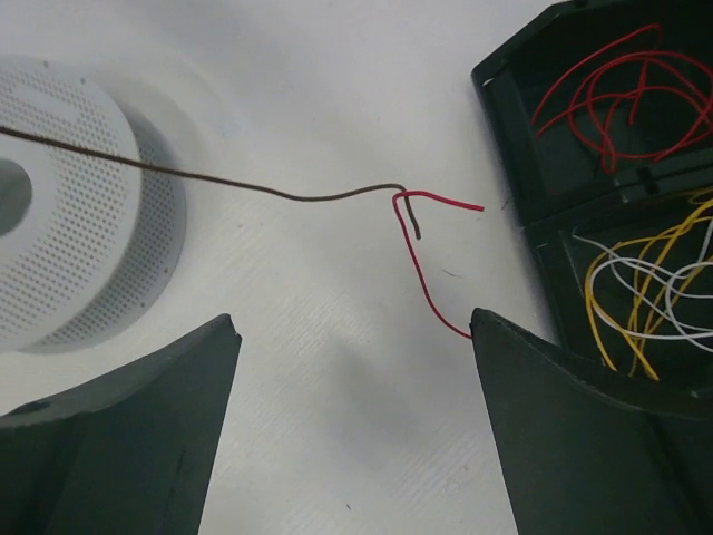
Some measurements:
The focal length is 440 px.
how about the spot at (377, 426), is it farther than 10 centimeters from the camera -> yes
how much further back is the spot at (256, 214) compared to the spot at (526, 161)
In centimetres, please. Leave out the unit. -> 4.3
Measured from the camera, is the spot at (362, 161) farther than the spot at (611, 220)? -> yes
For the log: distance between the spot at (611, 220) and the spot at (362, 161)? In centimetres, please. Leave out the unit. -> 17.6
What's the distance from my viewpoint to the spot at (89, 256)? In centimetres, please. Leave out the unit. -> 26.2
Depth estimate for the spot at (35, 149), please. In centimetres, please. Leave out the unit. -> 27.8
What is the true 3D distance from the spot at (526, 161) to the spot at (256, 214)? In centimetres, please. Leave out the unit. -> 19.5
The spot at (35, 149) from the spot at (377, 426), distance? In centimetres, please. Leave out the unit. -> 28.9
